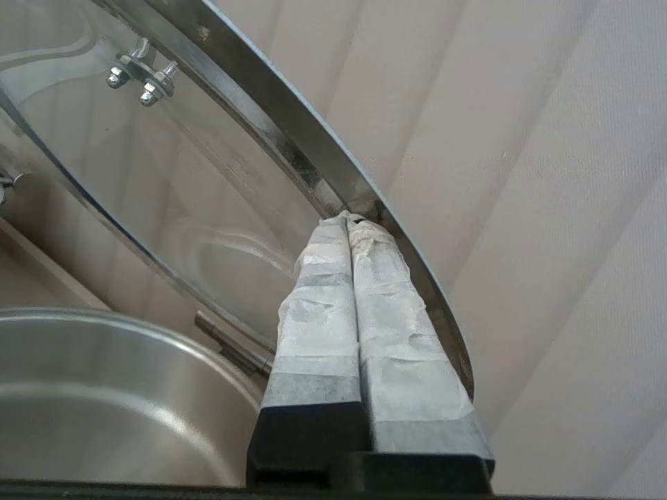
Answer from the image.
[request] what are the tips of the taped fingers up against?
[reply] the lid's metal rim
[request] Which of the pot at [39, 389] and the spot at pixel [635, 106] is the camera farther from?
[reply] The pot at [39, 389]
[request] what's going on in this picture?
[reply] a gripper with fingers wrapped in whitish tape is at the metal rim of a clear lid, with a shiny metal pot at the lower left and a pale striped surface behind.
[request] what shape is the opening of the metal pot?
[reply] it looks round, though only part of it is in view.
